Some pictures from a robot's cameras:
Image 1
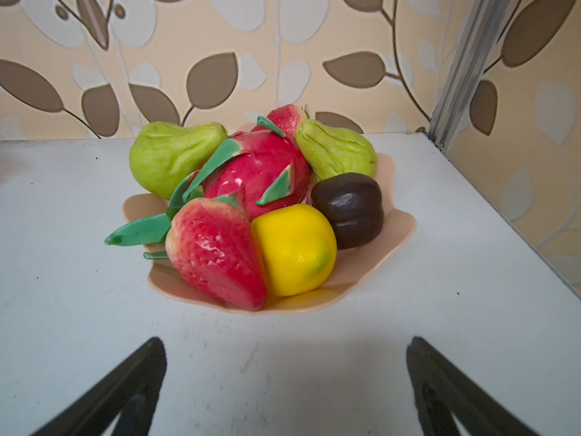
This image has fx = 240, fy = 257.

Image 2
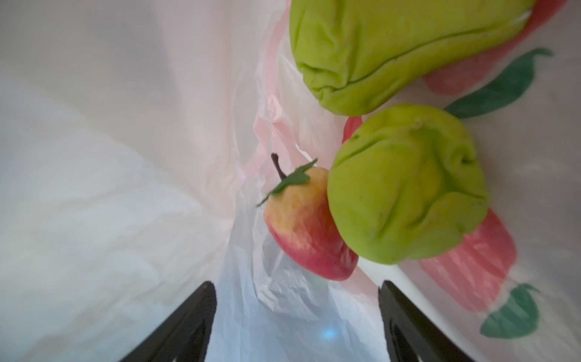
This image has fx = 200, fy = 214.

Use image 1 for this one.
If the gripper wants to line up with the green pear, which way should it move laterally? Left.
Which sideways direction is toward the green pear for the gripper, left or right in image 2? Right.
